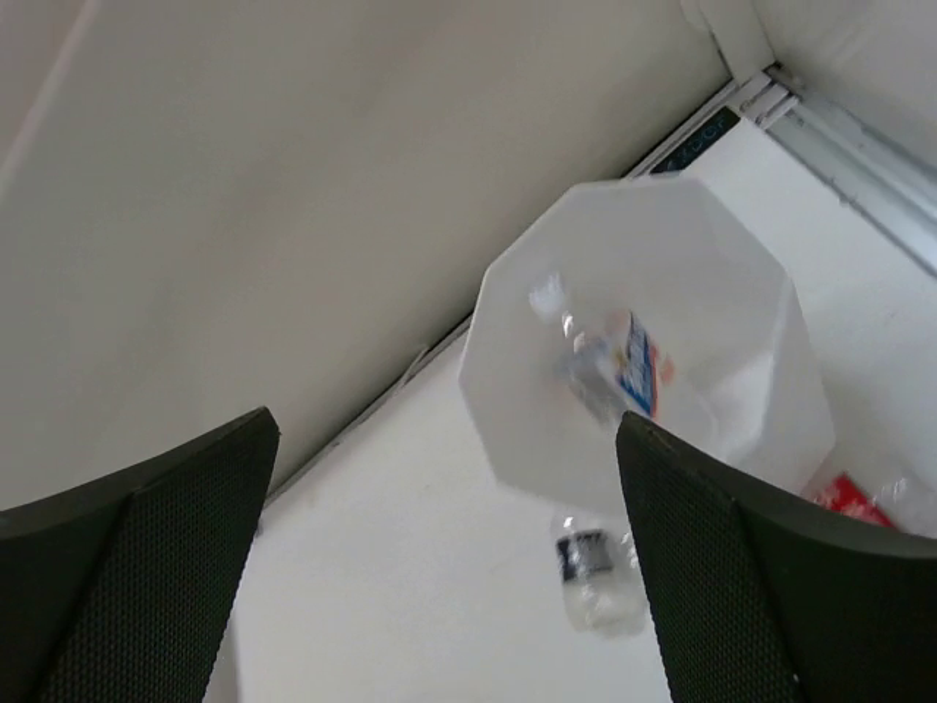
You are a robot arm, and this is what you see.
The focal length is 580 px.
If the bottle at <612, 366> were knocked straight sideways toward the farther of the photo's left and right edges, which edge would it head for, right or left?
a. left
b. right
a
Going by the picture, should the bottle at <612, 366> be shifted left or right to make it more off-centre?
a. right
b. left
a
